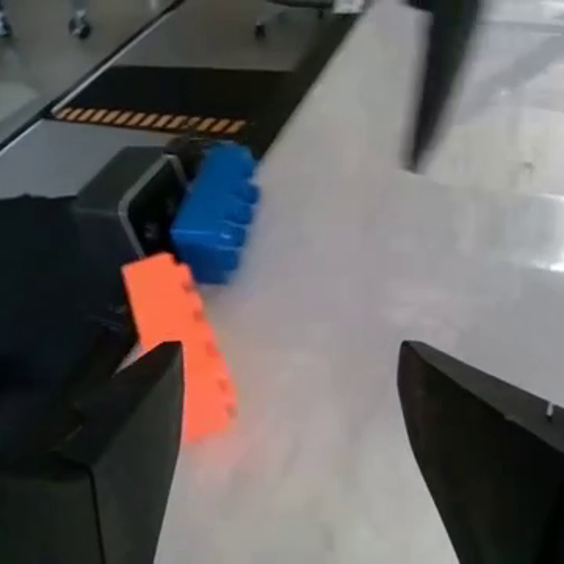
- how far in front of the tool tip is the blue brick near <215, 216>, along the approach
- approx. 120 mm
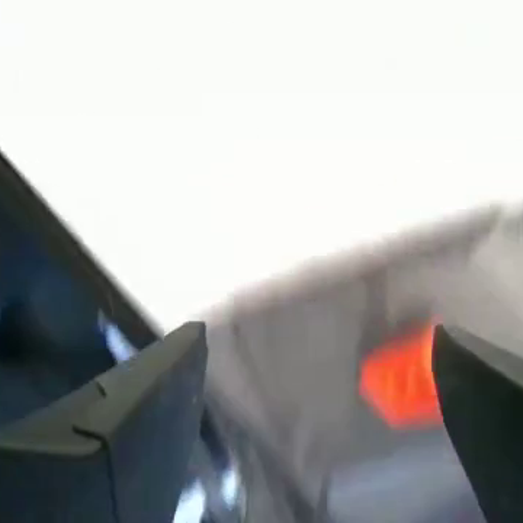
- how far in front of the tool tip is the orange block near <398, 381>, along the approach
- approx. 128 mm
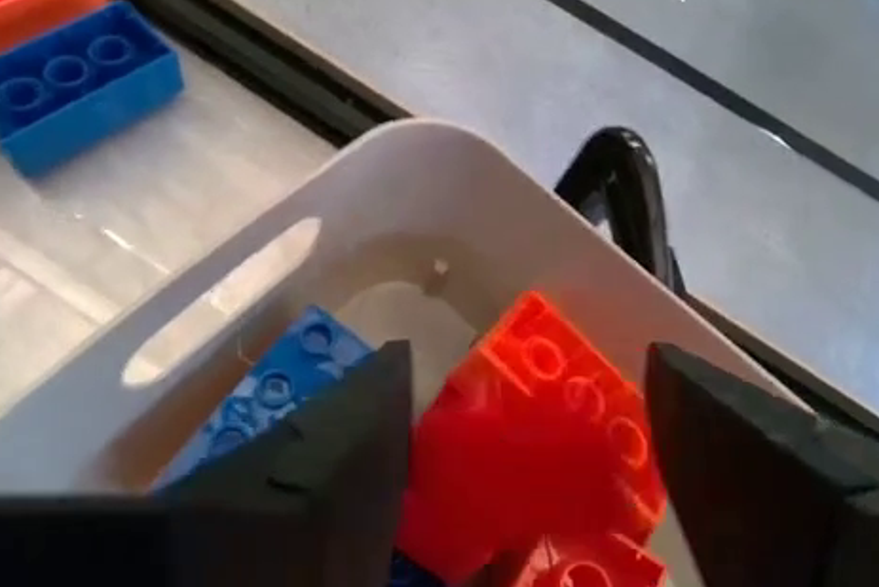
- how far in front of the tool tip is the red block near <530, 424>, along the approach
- approx. 42 mm
